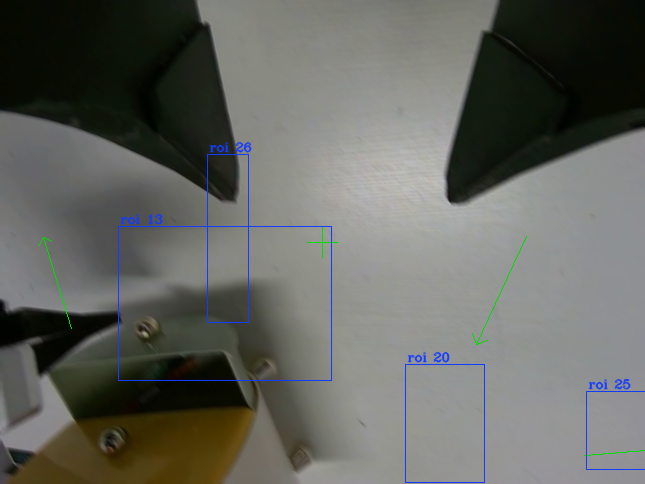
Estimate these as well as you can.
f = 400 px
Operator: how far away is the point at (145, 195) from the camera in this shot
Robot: 15.6 inches
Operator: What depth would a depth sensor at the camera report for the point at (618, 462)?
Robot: 15.0 inches
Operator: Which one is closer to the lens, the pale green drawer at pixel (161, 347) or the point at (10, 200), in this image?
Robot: the pale green drawer at pixel (161, 347)
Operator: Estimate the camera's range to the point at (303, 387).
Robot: 17.2 inches
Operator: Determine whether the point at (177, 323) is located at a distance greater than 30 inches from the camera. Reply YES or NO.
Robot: NO
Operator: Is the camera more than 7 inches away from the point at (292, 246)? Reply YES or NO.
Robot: YES
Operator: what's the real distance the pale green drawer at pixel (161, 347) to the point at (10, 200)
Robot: 10.5 inches
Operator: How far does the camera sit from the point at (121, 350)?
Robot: 14.6 inches
